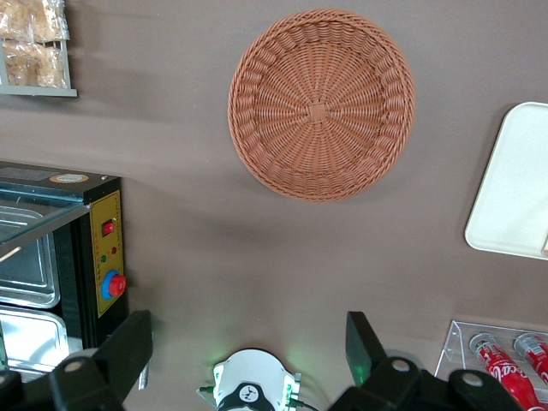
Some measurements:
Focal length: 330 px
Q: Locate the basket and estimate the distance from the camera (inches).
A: 320,104, 22 in
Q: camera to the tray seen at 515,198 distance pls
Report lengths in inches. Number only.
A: 23
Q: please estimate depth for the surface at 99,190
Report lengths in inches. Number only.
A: 23
